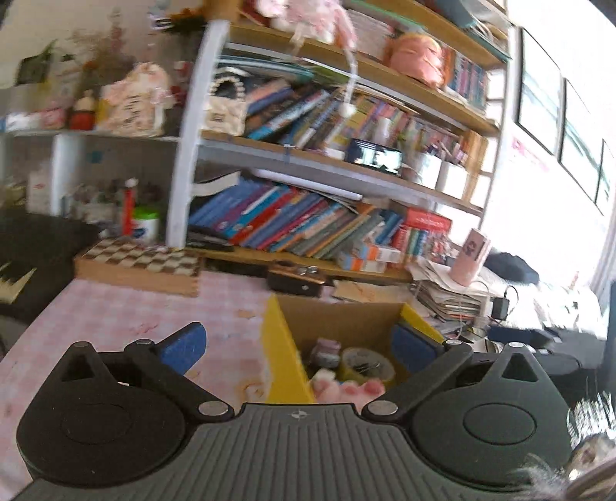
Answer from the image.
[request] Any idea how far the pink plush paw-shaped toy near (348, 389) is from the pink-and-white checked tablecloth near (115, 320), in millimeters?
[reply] Approximately 383 mm.
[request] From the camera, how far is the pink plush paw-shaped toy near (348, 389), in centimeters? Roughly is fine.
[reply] Around 30 cm.
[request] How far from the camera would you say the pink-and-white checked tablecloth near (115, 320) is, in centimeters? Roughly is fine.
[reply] I'd estimate 41 cm.
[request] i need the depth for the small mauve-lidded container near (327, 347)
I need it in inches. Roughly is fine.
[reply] Roughly 16 in from the viewpoint.
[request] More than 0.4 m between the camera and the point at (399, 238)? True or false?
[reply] true
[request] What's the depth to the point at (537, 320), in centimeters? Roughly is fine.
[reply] Roughly 116 cm from the viewpoint.
